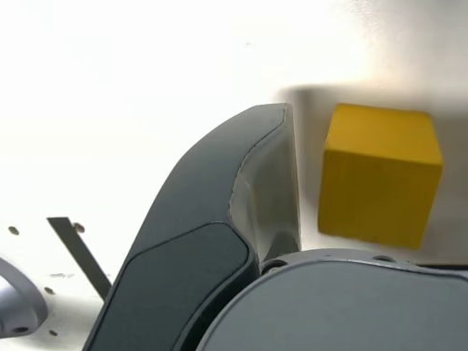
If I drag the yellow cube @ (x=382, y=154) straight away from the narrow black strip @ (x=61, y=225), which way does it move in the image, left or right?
Right

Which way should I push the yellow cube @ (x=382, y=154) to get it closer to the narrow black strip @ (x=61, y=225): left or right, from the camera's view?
Left

